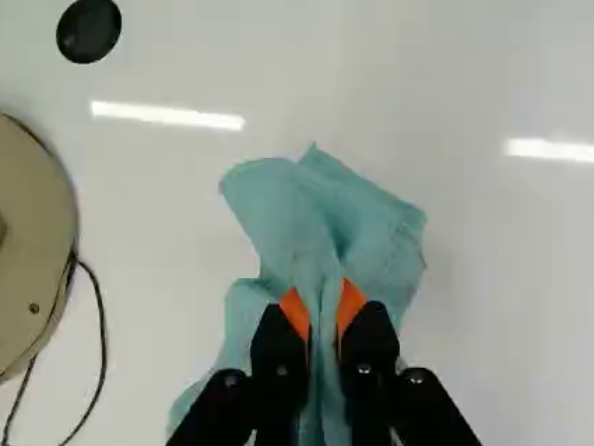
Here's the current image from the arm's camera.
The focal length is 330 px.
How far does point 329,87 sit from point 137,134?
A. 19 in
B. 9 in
B.
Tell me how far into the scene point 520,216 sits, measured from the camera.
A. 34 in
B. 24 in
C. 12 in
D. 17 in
C.
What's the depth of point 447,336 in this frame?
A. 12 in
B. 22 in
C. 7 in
A.
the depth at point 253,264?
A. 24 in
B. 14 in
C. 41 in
B.
